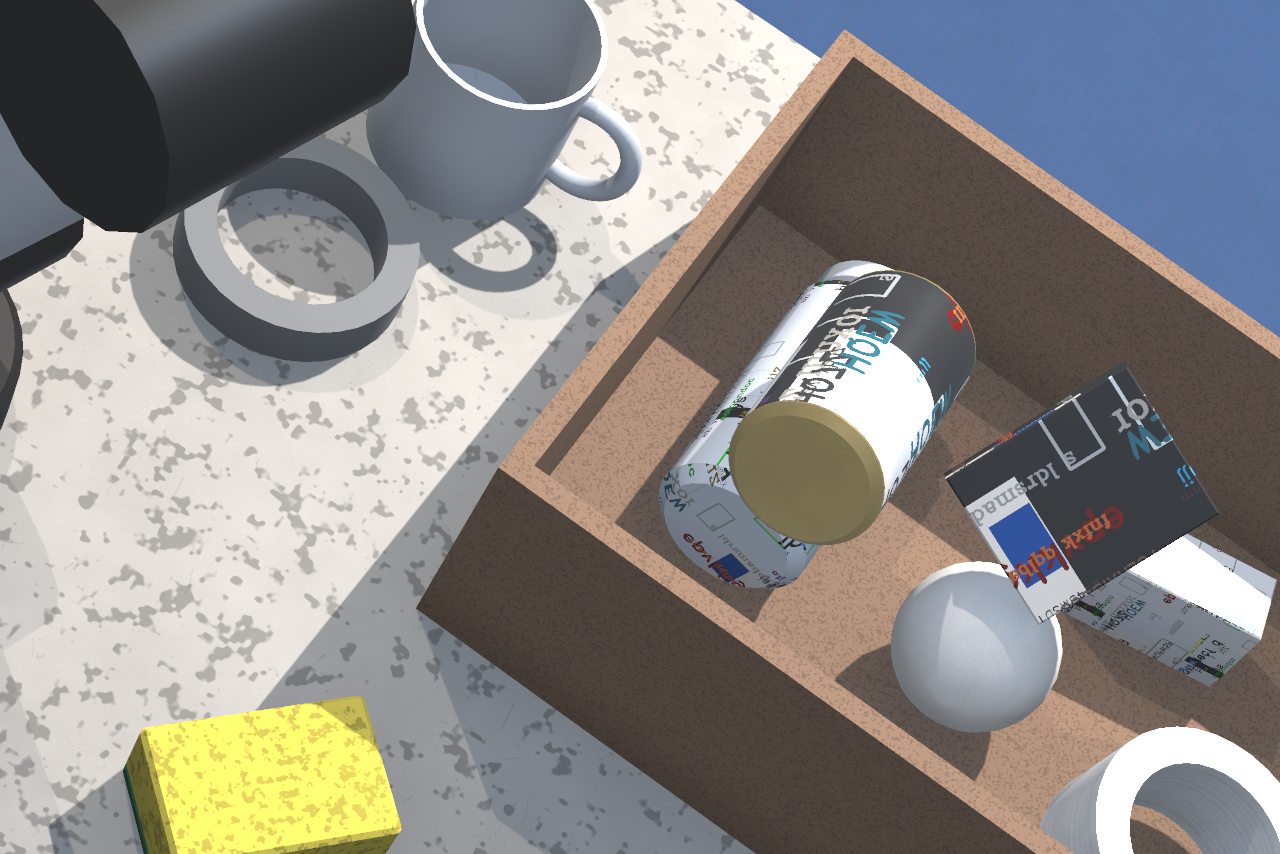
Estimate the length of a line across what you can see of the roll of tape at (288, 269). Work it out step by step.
Real size ≈ 10.6 cm
Endpoints: (204, 316), (407, 205)
Size in pixels = √((407 - 204)² + (316 - 205)²) = 231 px
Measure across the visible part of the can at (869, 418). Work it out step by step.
Real size ≈ 6.4 cm
Endpoints: (790, 358), (917, 455)
Size in pixels = √((917 - 790)² + (455 - 358)²) = 160 px
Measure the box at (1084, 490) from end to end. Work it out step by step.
Real size ≈ 8.7 cm
Endpoints: (991, 549), (1171, 437)
Size in pixels = √((1171 - 991)² + (549 - 437)²) = 212 px
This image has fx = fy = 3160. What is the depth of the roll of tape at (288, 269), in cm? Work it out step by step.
Distance from the camera = focal length · real size / size in pixels = 3160 · 10.6 / 231 = 145.0 cm
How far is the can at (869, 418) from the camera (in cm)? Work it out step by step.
Distance from the camera = focal length · real size / size in pixels = 3160 · 6.4 / 160 = 126.4 cm
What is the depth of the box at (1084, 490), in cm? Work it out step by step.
Distance from the camera = focal length · real size / size in pixels = 3160 · 8.7 / 212 = 129.7 cm
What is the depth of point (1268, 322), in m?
2.498
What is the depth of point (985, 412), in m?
1.469
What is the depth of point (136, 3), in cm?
92.8
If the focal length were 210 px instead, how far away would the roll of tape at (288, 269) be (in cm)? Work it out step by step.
Distance from the camera = focal length · real size / size in pixels = 210 · 10.6 / 231 = 9.6 cm
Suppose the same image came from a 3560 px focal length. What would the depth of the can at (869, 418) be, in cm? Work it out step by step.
Distance from the camera = focal length · real size / size in pixels = 3560 · 6.4 / 160 = 142.4 cm
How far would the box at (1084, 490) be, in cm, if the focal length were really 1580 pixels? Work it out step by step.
Distance from the camera = focal length · real size / size in pixels = 1580 · 8.7 / 212 = 64.8 cm
